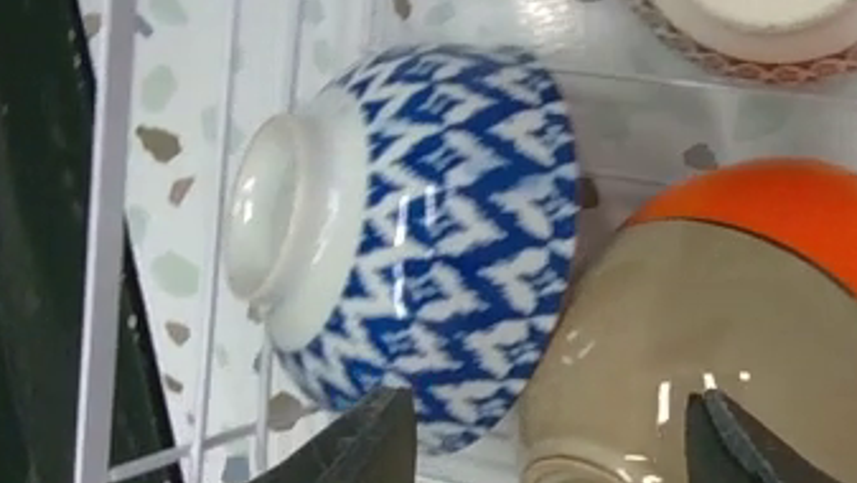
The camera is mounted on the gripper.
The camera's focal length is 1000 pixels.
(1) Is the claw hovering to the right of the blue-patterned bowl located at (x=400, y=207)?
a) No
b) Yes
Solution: b) Yes
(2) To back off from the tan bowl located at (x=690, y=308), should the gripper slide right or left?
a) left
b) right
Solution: a) left
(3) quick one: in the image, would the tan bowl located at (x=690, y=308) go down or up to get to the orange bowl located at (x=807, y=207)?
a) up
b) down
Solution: a) up
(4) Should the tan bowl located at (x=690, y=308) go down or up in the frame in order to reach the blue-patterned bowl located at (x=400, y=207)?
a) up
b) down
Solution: a) up
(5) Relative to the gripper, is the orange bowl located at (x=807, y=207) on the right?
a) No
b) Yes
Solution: b) Yes
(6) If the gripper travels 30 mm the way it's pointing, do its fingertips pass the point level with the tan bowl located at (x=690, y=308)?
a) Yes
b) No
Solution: b) No
